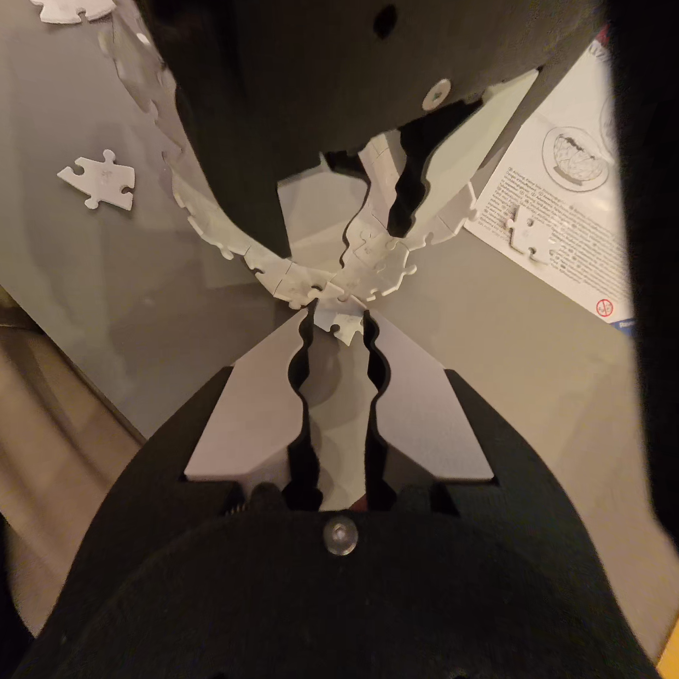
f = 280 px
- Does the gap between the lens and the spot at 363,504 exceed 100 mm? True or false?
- True.
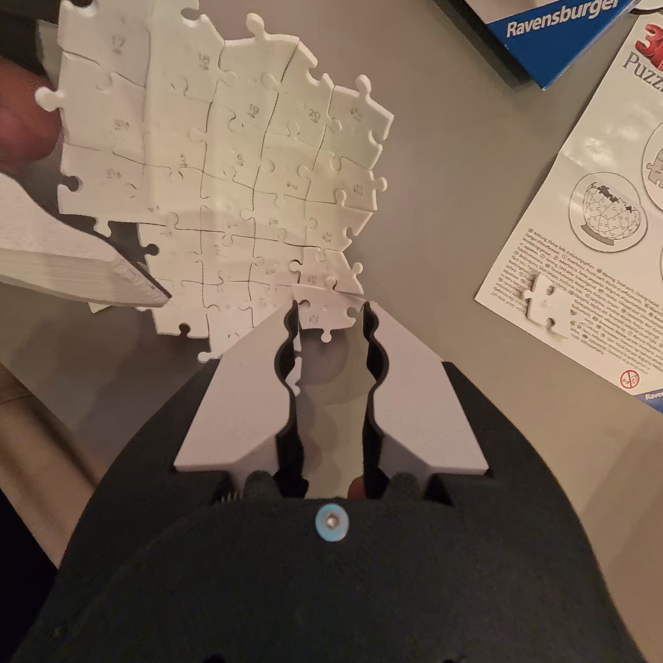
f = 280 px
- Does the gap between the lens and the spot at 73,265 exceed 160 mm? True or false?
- False.
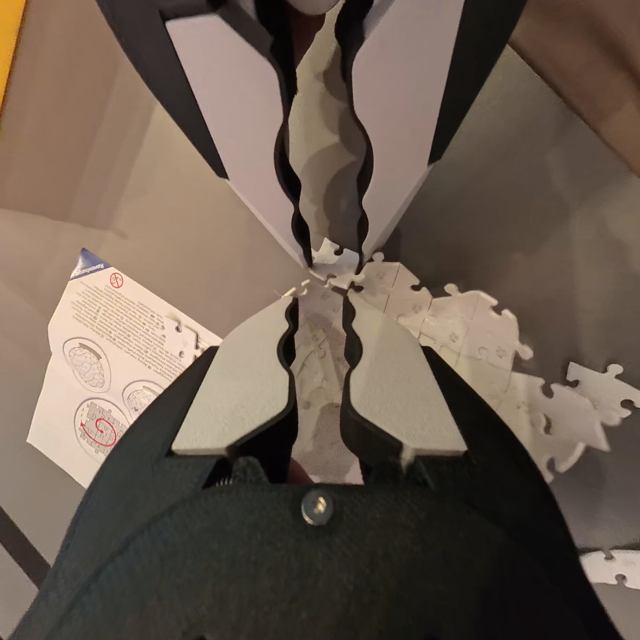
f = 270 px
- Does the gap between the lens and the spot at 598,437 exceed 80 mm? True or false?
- True.
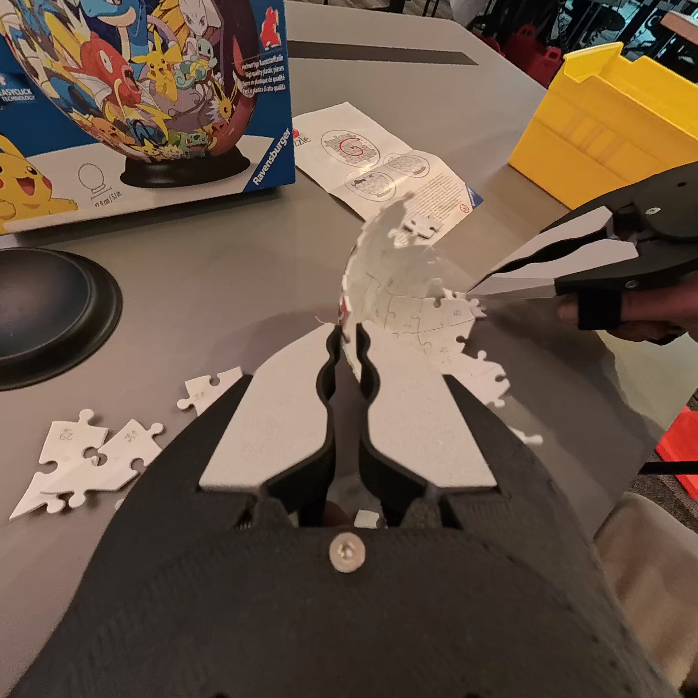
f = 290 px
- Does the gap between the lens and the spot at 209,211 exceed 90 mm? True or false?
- True.
